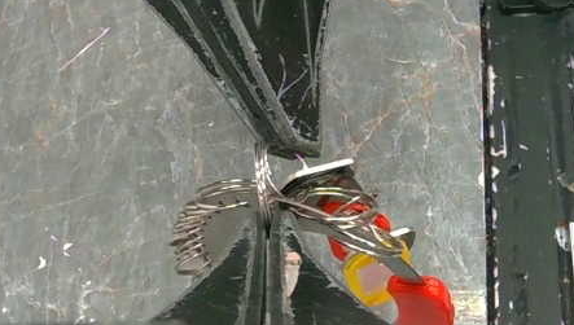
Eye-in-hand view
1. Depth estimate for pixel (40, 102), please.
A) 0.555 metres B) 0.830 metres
A) 0.555 metres
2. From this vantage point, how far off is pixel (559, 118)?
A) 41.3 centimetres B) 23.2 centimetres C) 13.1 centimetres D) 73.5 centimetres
A) 41.3 centimetres
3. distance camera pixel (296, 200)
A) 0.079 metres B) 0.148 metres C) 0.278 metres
B) 0.148 metres
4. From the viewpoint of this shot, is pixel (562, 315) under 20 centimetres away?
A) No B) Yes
A) No
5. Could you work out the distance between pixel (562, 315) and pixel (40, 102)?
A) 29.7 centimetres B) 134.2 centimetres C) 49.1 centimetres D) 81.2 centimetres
C) 49.1 centimetres
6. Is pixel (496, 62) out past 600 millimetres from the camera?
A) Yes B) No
B) No
